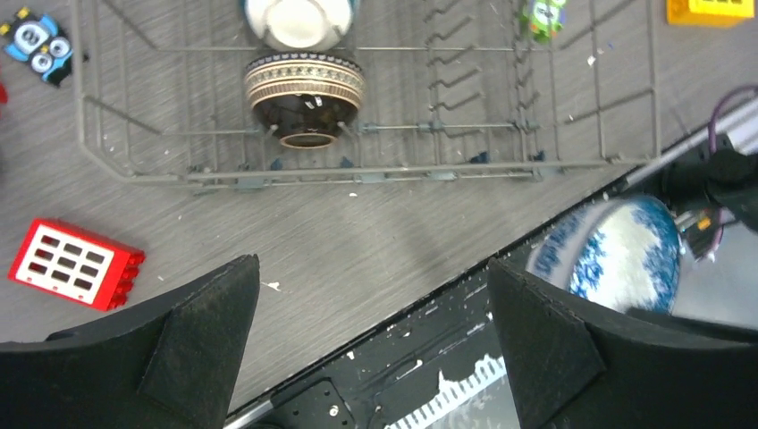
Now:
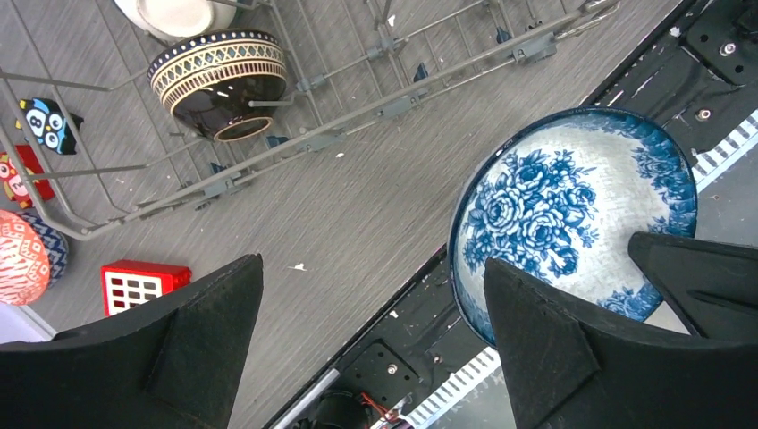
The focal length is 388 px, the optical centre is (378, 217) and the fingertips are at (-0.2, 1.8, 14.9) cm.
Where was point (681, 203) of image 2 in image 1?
[667, 293]
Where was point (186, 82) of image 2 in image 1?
[288, 83]
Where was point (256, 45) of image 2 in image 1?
[357, 78]
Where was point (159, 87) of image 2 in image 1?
[260, 77]
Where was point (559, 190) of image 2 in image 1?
[584, 263]
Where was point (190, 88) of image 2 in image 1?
[289, 89]
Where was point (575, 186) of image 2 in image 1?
[594, 264]
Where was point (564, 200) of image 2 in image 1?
[584, 272]
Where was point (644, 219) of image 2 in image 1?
[636, 300]
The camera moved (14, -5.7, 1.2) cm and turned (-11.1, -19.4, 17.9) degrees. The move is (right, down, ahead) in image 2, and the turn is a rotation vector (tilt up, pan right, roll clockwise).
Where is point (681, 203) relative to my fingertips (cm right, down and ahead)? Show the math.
In image 1: (667, 293)
Lens distortion: small
Corrected for the turn = (667, 293) rotated by (11.1, 19.4, -17.9) degrees = (958, 74)
Shift in x = 958 - 681 = 277 px
Pixels from centre = 958 - 378 = 580 px
Depth = (focal length * move right - pixels from centre * move ahead) / shift = (388 * 14 - 580 * 1.2) / 277 = (5432 - 696) / 277 = 4736 / 277 = 17.1 cm
Right of the camera ~ 13.6 cm
Down from the camera ~ -0.6 cm
From the fingertips = (right, down, depth) - fingertips = (13.6, -0.6, 17.1) - (-0.2, 1.8, 14.9) = (13.8, -2.4, 2.2) cm
Is that point where the fingertips would close? no
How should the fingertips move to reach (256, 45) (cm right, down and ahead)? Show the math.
In image 1: (357, 78)
Lens distortion: small
Corrected for the turn = (357, 78) rotated by (11.1, 19.4, -17.9) degrees = (433, -24)
Shift in x = 433 - 256 = 177 px
Pixels from centre = 433 - 378 = 55 px
Depth = (focal length * move right - pixels from centre * move ahead) / shift = (388 * 14 - 55 * 1.2) / 177 = (5432 - 66) / 177 = 5366 / 177 = 30.3 cm
Right of the camera ~ -9.7 cm
Down from the camera ~ -13.6 cm
From the fingertips = (right, down, depth) - fingertips = (-9.7, -13.6, 30.3) - (-0.2, 1.8, 14.9) = (-9.5, -15.4, 15.4) cm
Is that point where the fingertips would close? no
